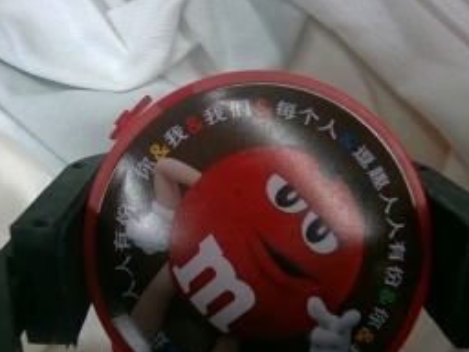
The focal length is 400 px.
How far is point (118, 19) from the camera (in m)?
0.14
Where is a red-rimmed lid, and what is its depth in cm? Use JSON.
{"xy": [259, 222], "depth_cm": 6.5}
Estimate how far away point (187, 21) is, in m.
0.14
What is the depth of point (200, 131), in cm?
6.5
